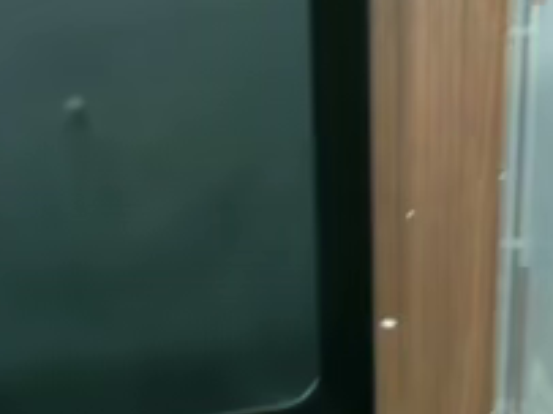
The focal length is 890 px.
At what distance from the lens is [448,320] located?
14.29 inches

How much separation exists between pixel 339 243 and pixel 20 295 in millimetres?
117

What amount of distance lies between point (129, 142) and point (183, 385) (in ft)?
0.311

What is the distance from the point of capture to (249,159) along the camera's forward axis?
0.326 m

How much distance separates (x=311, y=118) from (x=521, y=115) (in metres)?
0.085

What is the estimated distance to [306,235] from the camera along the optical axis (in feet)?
1.108

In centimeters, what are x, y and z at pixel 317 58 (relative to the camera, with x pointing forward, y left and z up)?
(32.3, -1.6, 5.3)

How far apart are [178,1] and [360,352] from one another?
0.496 ft

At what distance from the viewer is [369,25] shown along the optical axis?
12.86 inches

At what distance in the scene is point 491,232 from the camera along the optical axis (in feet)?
1.175

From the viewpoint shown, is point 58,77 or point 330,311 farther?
point 330,311

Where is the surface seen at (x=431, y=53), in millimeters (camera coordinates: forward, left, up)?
(334, -59, 57)

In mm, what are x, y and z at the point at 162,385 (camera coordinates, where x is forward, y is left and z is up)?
(338, 43, -68)

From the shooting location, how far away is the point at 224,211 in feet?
1.077

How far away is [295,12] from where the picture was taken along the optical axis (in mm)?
317

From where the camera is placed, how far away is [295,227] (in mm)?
336

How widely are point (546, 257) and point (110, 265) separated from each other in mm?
169

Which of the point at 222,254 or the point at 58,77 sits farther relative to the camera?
the point at 222,254

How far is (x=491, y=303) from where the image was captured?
14.43 inches

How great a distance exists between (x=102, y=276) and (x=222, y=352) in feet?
0.178
